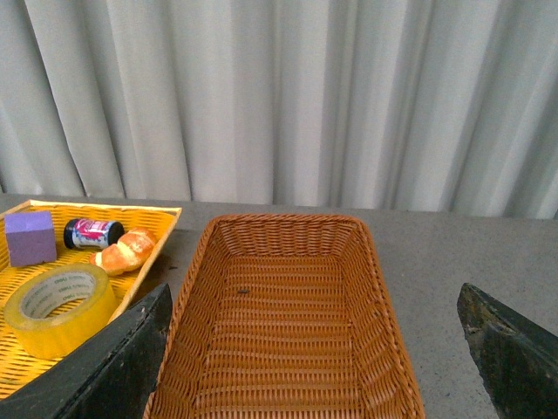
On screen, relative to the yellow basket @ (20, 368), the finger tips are higher.
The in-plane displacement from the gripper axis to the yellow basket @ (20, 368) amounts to 29.7 cm to the left and 27.2 cm down.
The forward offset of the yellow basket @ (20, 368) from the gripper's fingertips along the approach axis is 16.9 cm.
